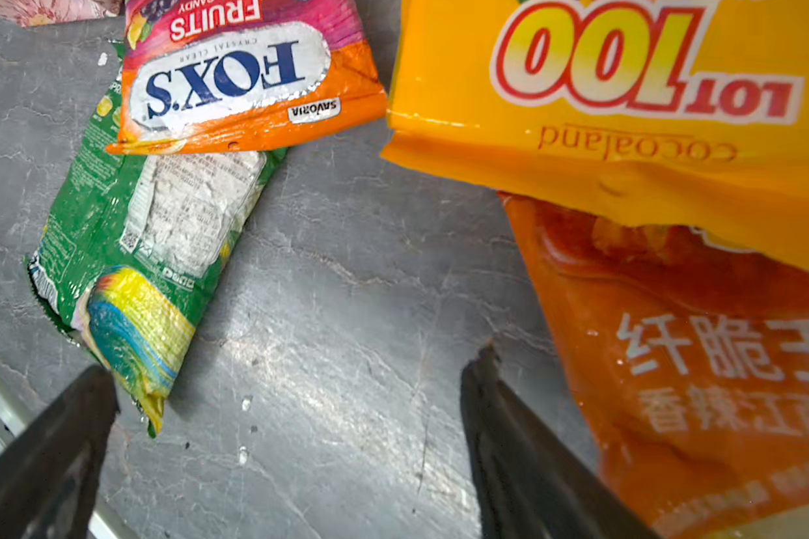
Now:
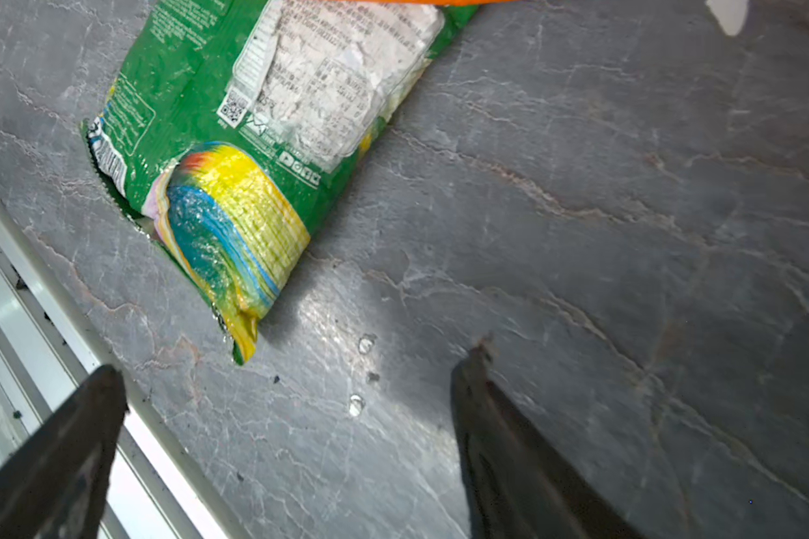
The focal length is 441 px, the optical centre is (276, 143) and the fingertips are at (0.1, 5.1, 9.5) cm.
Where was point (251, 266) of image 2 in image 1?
[151, 358]
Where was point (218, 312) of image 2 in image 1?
[135, 398]
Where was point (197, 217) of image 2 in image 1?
[109, 325]
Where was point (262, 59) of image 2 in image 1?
[146, 199]
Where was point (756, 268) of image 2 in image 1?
[465, 306]
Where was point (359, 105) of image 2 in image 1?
[213, 226]
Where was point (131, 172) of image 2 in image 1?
[60, 295]
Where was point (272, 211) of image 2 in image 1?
[161, 313]
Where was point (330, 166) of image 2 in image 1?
[199, 272]
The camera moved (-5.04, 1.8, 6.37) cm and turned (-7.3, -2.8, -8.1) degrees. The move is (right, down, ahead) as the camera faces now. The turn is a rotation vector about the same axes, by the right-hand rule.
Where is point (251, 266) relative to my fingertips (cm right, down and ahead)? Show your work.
Same point in image 1: (151, 358)
Lens distortion: small
With the camera's turn undone = (151, 358) rotated by (7.3, 2.8, 8.1) degrees = (156, 273)
Shift in x = 156 − 251 = -95 px
Pixels from centre = 156 − 276 = -120 px
Depth = (focal length × move right − pixels from centre × move ahead) / shift = (441 × (-5.04) − (-120) × 6.37) / (-95) = (-2222.64 − (-764.4)) / (-95) = -1458.24 / (-95) = 15.3 cm
Right of the camera ≈ -0.9 cm
Down from the camera ≈ 4.0 cm
From the fingertips = (right, down, depth) − fingertips = (-0.9, 4.0, 15.3) − (0.1, 5.1, 9.5) = (-1.0, -1.1, 5.8) cm
Between the fingers? no
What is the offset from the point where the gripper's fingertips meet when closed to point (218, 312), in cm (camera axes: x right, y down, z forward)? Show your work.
Same point in image 1: (135, 398)
Lens distortion: small
With the camera's turn undone = (135, 398) rotated by (7.3, 2.8, 8.1) degrees = (138, 306)
Shift in x = 138 − 218 = -80 px
Pixels from centre = 138 − 276 = -138 px
Depth = (focal length × move right − pixels from centre × move ahead) / shift = (441 × (-5.04) − (-138) × 6.37) / (-80) = (-2222.64 − (-879.06)) / (-80) = -1343.58 / (-80) = 16.8 cm
Right of the camera ≈ -2.2 cm
Down from the camera ≈ 6.0 cm
From the fingertips = (right, down, depth) − fingertips = (-2.2, 6.0, 16.8) − (0.1, 5.1, 9.5) = (-2.3, 0.9, 7.3) cm
Between the fingers? no
